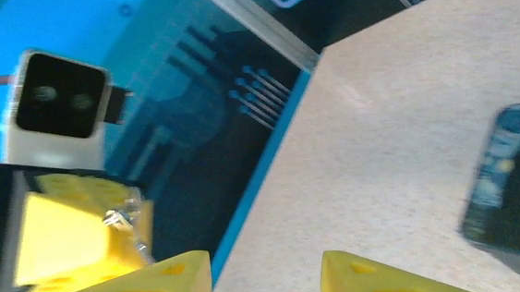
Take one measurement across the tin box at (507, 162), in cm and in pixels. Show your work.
True size ≈ 13.3 cm
Opposite edges: (507, 106), (507, 265)
Apparent size = 265 − 106 = 159 px
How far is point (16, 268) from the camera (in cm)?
13.7
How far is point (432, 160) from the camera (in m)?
0.447
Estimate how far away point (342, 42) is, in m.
0.846
